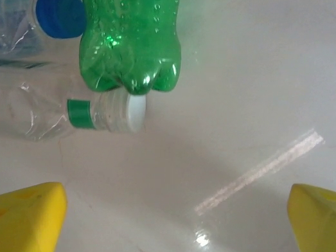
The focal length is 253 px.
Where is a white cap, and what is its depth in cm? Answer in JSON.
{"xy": [137, 113], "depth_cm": 19.5}
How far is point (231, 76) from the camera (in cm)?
18.2
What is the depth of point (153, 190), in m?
0.236
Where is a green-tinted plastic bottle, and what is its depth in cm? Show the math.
Pixel: (131, 15)
Edges: (86, 23), (176, 23)
Apparent size = 176 - 86 = 90 px
True size ≈ 5.2 cm
Depth = focal length · true size / apparent size = 253 · 5.2 / 90 = 14.6 cm
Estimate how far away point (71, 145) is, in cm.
25.3
